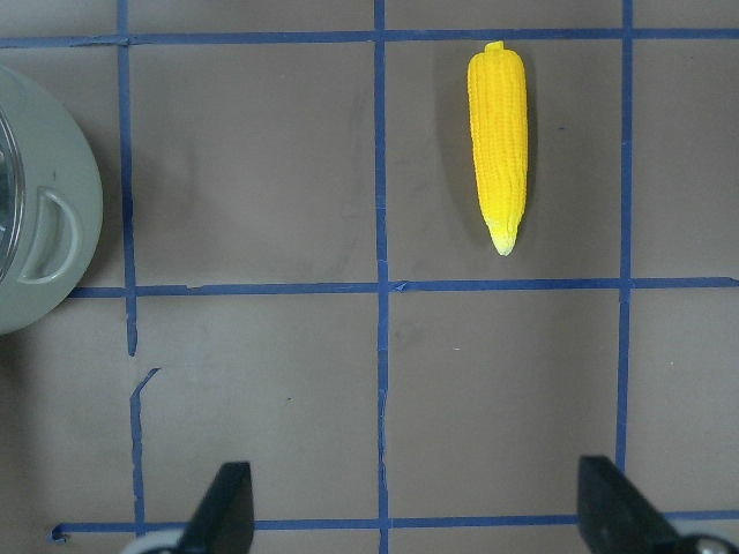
| Distance (the surface at (340,454), the corn at pixel (497,143)) (inches) | 13.1 |
| estimated 3D distance, the surface at (269,395) to the surface at (91,146) (inches) | 11.6 |
| viewer distance to the corn at pixel (497,143) (inches) | 18.6 |
| the surface at (119,188) observed depth (inches) | 20.2 |
| the surface at (437,269)–the surface at (199,214) distance (inches) | 9.3 |
